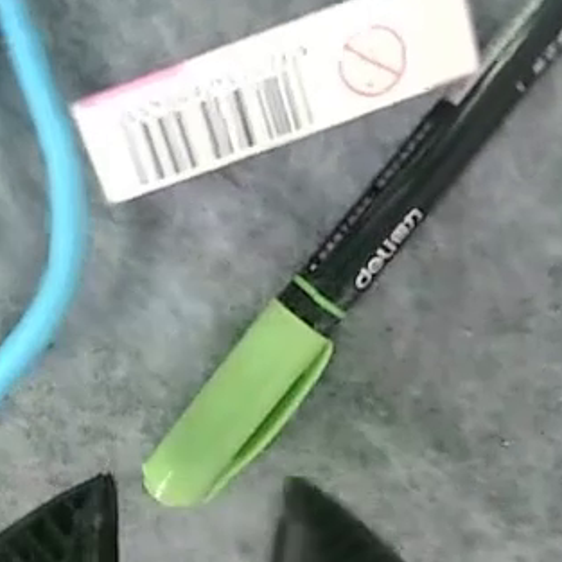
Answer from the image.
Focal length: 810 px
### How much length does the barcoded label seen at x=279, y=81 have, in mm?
around 61 mm

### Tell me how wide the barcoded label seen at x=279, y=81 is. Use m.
around 0.016 m

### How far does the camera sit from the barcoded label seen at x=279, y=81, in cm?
around 12.2 cm

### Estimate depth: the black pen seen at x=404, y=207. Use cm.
around 13.6 cm

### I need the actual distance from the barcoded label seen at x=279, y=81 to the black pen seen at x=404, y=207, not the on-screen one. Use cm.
around 3.1 cm

